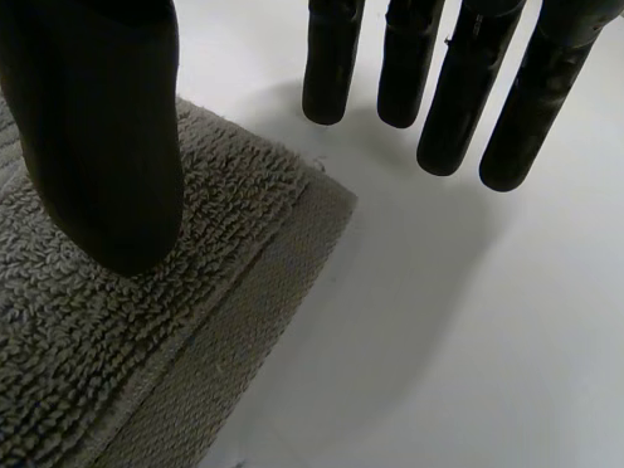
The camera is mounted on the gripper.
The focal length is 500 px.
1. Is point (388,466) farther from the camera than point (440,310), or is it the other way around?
point (440,310)
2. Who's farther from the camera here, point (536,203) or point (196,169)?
point (536,203)
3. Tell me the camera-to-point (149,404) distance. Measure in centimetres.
9.7
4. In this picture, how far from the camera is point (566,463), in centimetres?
12.1
